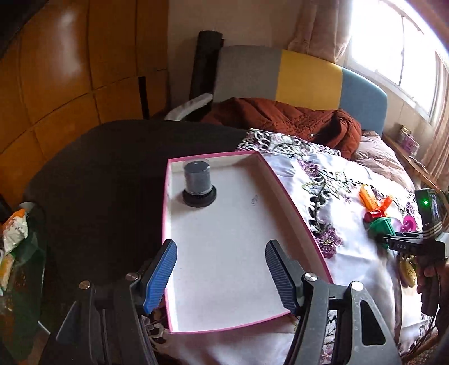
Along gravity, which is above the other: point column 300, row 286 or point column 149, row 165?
point column 300, row 286
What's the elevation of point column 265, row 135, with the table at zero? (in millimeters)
17
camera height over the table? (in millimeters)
210
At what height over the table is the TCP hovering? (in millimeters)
93
